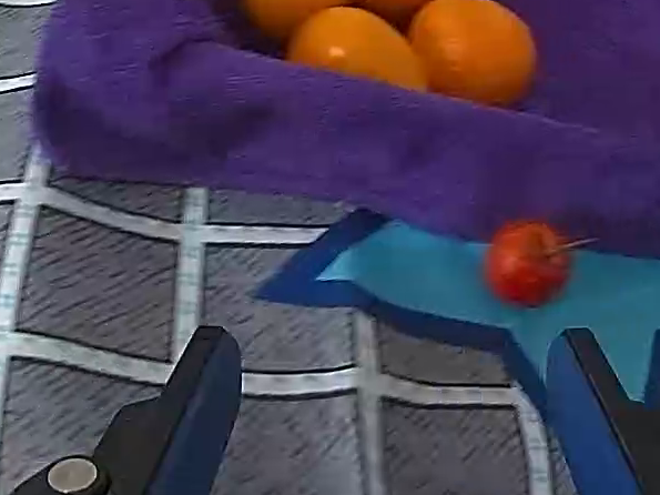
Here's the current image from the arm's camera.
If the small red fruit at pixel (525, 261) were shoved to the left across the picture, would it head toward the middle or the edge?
The middle
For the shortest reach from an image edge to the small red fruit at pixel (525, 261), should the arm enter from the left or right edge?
Right
